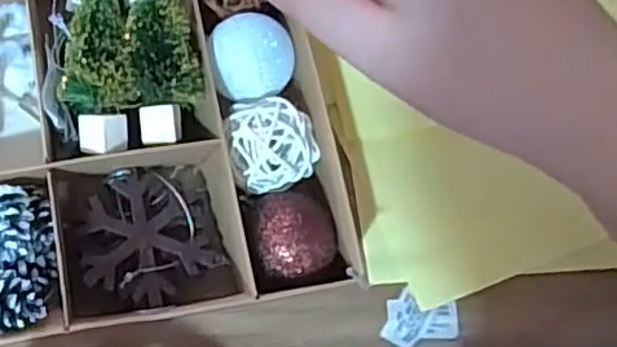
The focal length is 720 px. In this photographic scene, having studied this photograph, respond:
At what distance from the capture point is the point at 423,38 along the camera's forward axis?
229mm

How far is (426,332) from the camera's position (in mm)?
333

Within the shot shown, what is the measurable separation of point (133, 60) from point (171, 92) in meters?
0.02

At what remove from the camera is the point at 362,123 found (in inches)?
13.36

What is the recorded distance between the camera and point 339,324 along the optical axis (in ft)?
1.07

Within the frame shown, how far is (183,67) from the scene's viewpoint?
0.28m

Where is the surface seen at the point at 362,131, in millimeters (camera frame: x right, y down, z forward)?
(23, -20, 340)

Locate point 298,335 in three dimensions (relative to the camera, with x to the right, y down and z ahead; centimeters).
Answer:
(-0.6, 6.8, 32.3)

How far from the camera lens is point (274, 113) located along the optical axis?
29.6cm

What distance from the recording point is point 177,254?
0.29 meters

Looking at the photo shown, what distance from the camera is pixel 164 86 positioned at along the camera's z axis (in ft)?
0.91

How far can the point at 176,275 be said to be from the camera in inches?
11.51

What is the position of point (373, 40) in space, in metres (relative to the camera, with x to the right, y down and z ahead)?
(0.019, -0.042, 0.234)
